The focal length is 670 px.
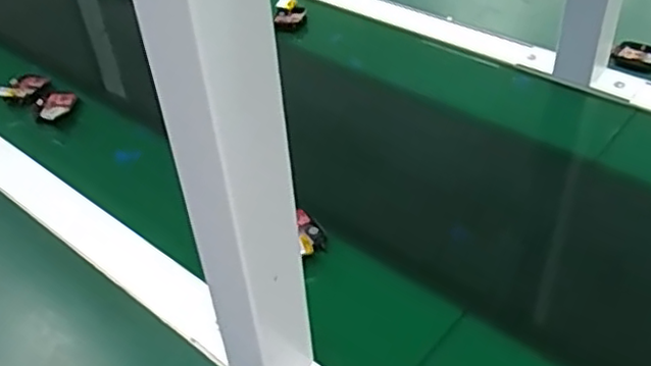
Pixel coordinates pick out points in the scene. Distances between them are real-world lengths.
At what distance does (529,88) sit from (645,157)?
0.418 feet

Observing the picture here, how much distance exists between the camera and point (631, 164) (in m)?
0.631

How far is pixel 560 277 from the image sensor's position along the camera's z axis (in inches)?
34.53

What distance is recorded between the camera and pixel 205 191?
31.2 centimetres

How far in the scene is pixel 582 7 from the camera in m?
0.611

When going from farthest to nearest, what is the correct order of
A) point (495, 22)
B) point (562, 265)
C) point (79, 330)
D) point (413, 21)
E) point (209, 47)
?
point (562, 265), point (495, 22), point (413, 21), point (79, 330), point (209, 47)

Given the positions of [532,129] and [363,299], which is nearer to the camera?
[363,299]

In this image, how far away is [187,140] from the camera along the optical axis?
297 mm

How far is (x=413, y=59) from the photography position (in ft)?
2.301

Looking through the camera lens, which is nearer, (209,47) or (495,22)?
(209,47)

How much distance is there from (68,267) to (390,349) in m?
0.250

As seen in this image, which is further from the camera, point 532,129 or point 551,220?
point 551,220

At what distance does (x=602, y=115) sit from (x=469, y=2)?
0.791ft

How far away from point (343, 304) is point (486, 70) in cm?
31.1

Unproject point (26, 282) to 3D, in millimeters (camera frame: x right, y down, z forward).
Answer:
(-225, 75, 506)

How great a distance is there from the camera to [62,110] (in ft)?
2.157

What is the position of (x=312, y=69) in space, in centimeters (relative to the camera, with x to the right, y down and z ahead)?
(-1.5, -13.6, 80.4)

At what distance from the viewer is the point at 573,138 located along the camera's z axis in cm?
68.0

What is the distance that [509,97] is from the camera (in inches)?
26.90

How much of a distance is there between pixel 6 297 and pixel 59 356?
82 millimetres

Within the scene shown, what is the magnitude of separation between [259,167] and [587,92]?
1.491 ft

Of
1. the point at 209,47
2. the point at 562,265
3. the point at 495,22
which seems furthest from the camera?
the point at 562,265

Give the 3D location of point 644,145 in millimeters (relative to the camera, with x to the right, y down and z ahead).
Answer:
(296, -35, 622)
